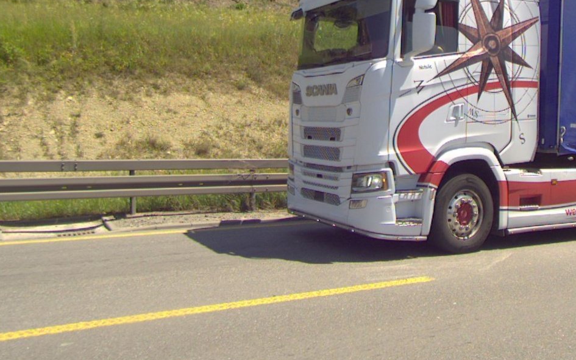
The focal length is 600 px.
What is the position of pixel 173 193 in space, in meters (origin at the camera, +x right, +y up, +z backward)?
(-1.86, -0.19, -10.14)

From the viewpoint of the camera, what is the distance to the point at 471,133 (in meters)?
7.30

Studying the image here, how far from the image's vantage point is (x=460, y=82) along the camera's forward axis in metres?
7.13

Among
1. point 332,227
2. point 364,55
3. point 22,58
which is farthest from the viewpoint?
point 22,58

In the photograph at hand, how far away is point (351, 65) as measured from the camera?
8.14 metres

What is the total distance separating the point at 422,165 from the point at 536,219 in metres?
2.02

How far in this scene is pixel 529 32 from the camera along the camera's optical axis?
759 cm

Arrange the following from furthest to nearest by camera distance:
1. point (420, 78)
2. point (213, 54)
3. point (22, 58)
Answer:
point (213, 54) > point (22, 58) > point (420, 78)

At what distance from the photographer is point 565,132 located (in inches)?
324

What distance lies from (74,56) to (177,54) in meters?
2.81

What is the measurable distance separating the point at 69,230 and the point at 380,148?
444 cm

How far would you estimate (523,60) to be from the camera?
7.58 m

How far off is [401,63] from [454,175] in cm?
151

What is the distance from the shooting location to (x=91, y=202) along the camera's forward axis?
31.8 ft

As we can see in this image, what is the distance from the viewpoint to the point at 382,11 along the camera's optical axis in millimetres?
9048

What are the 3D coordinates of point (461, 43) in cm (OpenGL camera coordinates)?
(204, 154, -681)

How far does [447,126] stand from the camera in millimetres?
7123

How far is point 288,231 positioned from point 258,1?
2861 cm

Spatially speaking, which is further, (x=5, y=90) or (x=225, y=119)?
(x=225, y=119)

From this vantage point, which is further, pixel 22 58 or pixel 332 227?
pixel 22 58

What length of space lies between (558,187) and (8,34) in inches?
523

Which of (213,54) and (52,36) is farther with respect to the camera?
(213,54)

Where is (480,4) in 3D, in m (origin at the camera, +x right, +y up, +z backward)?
(2.46, 2.15, -7.37)
